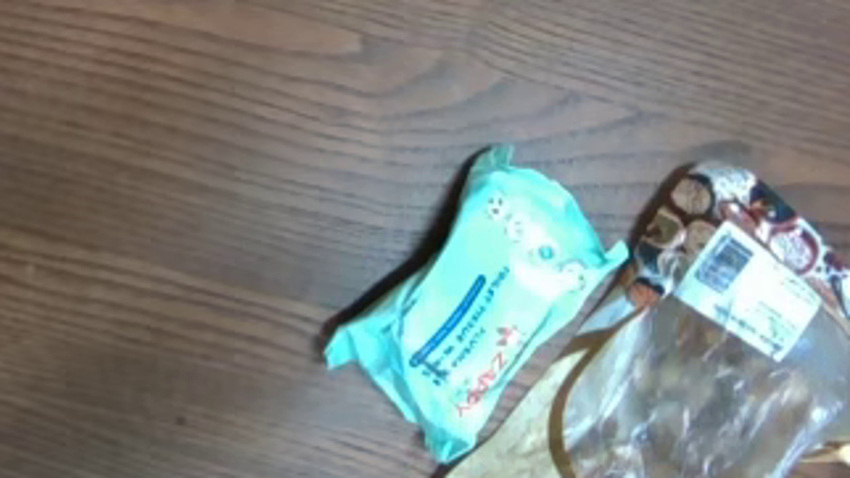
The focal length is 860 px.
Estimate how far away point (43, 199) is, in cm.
37.6
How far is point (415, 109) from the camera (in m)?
0.387
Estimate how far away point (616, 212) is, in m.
0.392
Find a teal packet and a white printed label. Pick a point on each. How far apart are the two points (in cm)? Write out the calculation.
Teal packet: pixel (444, 336), depth: about 35.3 cm
White printed label: pixel (737, 286), depth: about 35.4 cm
Offset across the image: about 12.4 cm
Depth offset = 35.4 - 35.3 = 0.1 cm
Total distance = sqrt(offset across the image^2 + depth offset^2) = sqrt(12.4^2 + 0.1^2) = 12.4 cm
